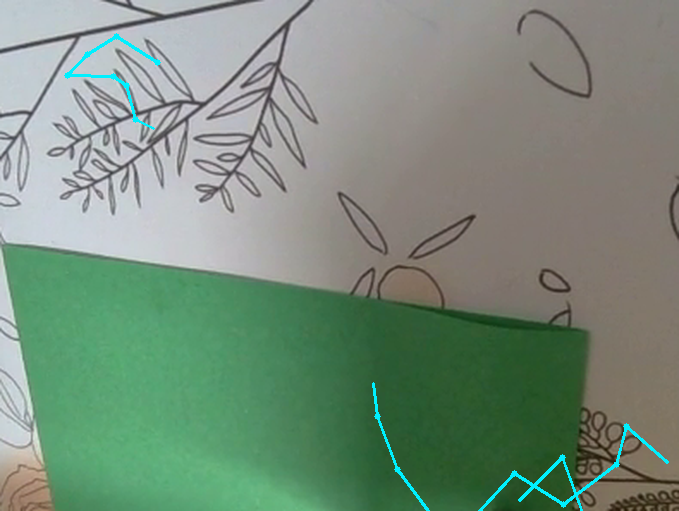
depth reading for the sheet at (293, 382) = 0.098 m
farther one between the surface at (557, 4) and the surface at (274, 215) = the surface at (274, 215)
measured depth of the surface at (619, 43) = 0.066 m
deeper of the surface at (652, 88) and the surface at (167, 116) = the surface at (167, 116)
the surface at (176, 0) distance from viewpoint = 0.092 m
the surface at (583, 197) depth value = 0.072 m
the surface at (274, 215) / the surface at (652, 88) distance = 0.050 m
